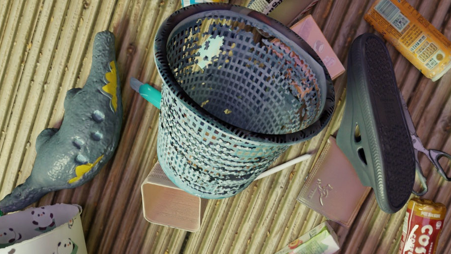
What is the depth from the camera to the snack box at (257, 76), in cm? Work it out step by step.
Edges: (184, 88), (315, 88)
Real size across the view: about 20.7 cm
Size in the image = 315 - 184 = 131 px
Focal length: about 450 px
Distance = focal length * real size / size in the image = 450 * 20.7 / 131 = 71.1 cm
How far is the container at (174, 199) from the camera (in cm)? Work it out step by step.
Edges: (141, 183), (199, 228)
Real size across the view: about 11.5 cm
Size in the image = sqrt((199 - 141)^2 + (228 - 183)^2) = 73 px
Distance = focal length * real size / size in the image = 450 * 11.5 / 73 = 70.9 cm
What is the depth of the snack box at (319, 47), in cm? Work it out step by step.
Edges: (299, 20), (339, 76)
Real size across the view: about 10.3 cm
Size in the image = sqrt((339 - 299)^2 + (76 - 20)^2) = 69 px
Distance = focal length * real size / size in the image = 450 * 10.3 / 69 = 67.2 cm
